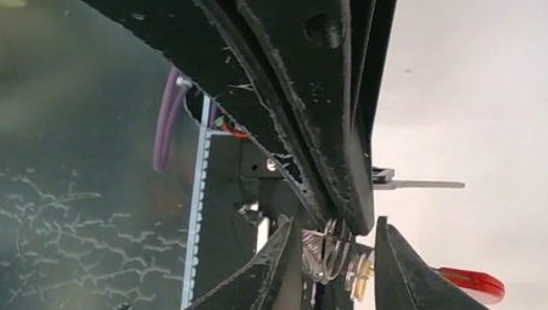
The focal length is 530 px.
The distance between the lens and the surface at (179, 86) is 584 mm.
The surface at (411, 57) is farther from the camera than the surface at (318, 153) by 408 mm.
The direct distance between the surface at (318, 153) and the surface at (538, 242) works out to 404 mm.
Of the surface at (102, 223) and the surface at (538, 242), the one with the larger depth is the surface at (102, 223).
